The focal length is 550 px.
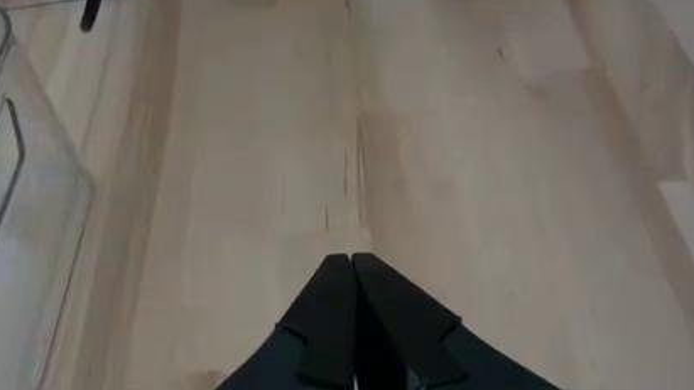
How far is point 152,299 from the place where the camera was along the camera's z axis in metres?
0.257

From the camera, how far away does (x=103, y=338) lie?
0.810ft

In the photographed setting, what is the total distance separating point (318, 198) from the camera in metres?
0.283

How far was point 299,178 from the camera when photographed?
0.953 ft

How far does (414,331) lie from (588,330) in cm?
19.6

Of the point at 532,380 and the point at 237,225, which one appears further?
the point at 237,225

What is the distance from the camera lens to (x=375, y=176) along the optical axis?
0.947 feet

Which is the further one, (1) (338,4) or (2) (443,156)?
(1) (338,4)

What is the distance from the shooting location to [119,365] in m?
0.240

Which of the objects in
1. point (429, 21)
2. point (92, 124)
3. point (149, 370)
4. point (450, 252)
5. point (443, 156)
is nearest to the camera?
point (149, 370)

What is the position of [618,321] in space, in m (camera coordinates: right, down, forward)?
(0.114, 0.053, 0.243)

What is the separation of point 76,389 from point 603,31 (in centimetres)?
34.3

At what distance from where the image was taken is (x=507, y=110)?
307 mm

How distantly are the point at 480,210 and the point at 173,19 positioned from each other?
9.63 inches

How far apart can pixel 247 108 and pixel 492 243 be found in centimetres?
15.6

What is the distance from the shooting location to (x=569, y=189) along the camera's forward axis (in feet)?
0.914

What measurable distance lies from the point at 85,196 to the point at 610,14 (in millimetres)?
327

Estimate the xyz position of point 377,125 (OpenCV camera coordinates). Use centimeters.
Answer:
(1.6, -3.8, 30.6)

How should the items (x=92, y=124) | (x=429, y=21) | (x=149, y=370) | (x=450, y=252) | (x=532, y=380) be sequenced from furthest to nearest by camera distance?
(x=429, y=21), (x=92, y=124), (x=450, y=252), (x=149, y=370), (x=532, y=380)

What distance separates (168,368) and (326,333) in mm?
192

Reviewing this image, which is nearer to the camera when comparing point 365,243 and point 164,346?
point 164,346

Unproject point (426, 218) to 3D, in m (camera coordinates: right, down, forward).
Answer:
(0.038, 0.011, 0.273)

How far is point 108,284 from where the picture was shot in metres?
0.261
